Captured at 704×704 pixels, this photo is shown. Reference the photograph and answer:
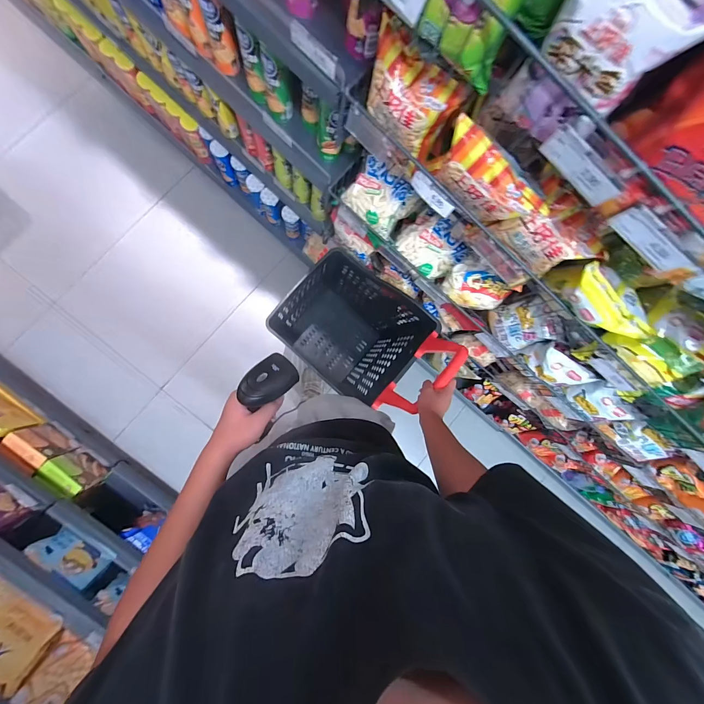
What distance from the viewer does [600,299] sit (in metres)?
0.54

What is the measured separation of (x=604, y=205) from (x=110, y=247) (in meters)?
1.78

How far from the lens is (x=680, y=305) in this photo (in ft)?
1.90

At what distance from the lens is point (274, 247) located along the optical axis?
4.919 feet

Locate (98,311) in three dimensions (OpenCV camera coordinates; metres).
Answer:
(-1.127, -0.178, 1.406)

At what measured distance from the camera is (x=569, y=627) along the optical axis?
0.645 feet

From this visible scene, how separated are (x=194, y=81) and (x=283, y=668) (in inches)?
52.84

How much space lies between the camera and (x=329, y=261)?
1.14m

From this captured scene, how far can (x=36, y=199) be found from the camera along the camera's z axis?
138.8cm

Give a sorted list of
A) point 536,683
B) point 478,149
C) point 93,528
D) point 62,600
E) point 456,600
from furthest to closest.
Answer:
1. point 93,528
2. point 62,600
3. point 478,149
4. point 456,600
5. point 536,683

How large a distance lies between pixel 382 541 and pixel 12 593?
3.419 feet

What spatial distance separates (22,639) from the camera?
0.70m

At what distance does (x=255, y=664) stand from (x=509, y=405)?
1.46 meters

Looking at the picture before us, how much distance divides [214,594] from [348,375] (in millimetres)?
1246

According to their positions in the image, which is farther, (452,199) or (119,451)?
(119,451)

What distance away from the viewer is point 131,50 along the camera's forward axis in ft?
3.56

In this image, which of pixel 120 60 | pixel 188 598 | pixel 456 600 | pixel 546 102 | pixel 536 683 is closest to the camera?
pixel 536 683

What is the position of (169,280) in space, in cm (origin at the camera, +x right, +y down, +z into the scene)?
(-86.8, -34.0, 150.3)

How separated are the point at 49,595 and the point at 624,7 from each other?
1.45 metres

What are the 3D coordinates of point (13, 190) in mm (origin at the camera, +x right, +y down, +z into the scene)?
(-1460, -698, 1367)

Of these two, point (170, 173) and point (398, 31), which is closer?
point (398, 31)

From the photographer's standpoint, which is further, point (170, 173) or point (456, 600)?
point (170, 173)

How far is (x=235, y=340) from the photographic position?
1.52 meters
